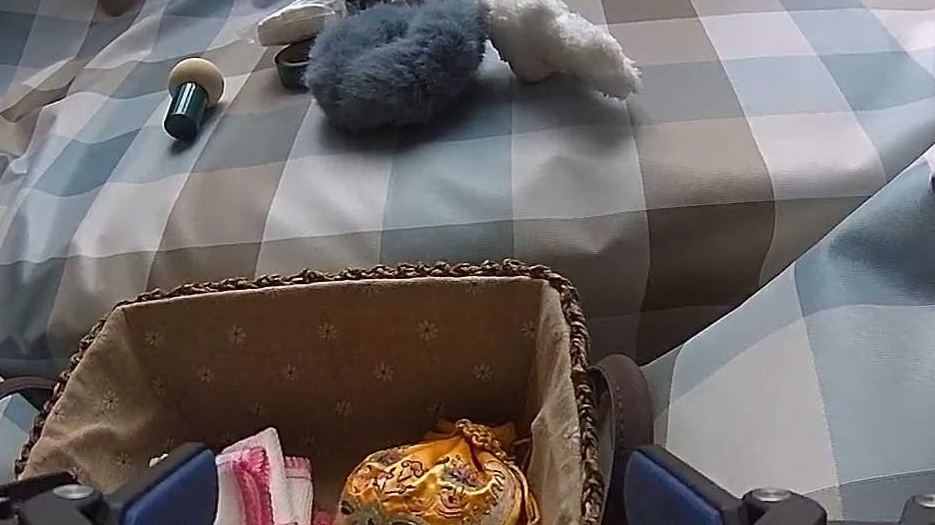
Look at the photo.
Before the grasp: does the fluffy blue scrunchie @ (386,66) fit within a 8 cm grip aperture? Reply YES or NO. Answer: NO
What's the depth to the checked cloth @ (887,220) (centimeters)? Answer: 23.1 cm
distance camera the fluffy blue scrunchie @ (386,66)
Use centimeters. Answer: 38.9 cm
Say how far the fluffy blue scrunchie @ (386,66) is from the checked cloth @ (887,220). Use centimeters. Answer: 26.1 cm
